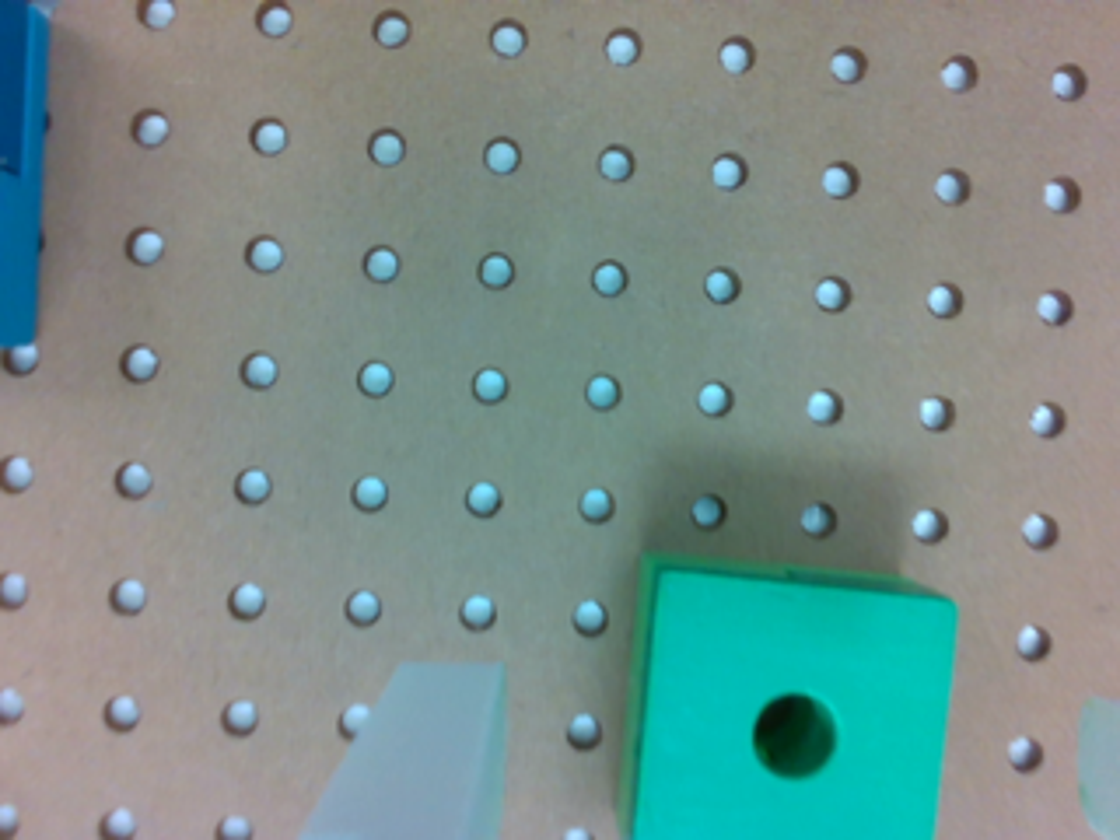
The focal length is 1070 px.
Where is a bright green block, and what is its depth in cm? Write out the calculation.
Position in the image: (733, 638)
Endpoints: (633, 695), (943, 724)
Span in pixels = √((943 - 633)² + (724 - 695)²) = 311 px
Physical span ≈ 6.1 cm
Distance from the camera = focal length × physical span / span in pixels = 1070 × 6.1 / 311 = 21.0 cm
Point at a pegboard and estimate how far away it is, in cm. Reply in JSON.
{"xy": [208, 71], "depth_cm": 23.4}
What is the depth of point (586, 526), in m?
0.240
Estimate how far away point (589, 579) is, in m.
0.240
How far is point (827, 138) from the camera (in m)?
0.241
